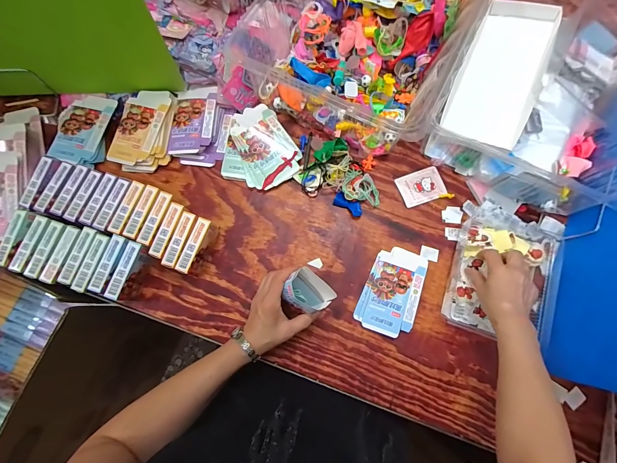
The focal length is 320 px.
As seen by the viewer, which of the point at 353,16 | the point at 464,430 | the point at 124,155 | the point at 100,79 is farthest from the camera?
the point at 100,79

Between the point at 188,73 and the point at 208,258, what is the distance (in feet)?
1.214

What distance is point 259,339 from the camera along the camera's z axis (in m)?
0.468

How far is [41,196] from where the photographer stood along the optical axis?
20.75 inches

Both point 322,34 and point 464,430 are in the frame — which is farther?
point 322,34

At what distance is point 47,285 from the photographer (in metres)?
0.512

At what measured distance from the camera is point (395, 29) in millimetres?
639

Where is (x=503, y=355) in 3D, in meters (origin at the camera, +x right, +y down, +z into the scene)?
(0.263, 0.168, 0.427)

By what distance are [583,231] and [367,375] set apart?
0.446m

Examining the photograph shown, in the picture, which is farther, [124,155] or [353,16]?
[353,16]

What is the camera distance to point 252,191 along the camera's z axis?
0.603 meters

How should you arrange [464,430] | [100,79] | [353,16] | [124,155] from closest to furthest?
[464,430] → [124,155] → [353,16] → [100,79]

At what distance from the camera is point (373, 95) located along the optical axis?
62.8 cm

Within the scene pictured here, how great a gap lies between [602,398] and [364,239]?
47.4cm

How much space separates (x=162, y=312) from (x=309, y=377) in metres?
0.271

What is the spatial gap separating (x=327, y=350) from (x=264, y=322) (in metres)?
0.135

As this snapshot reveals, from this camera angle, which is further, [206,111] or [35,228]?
[206,111]

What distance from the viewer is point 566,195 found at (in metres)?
0.586

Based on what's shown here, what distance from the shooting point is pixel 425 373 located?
52.5cm

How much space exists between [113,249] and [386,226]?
1.526 feet

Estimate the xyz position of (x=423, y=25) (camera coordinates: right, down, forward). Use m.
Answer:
(0.221, -0.396, 0.613)

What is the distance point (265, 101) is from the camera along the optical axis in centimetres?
64.5

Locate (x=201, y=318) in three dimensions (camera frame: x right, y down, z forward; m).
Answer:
(-0.186, 0.151, 0.551)
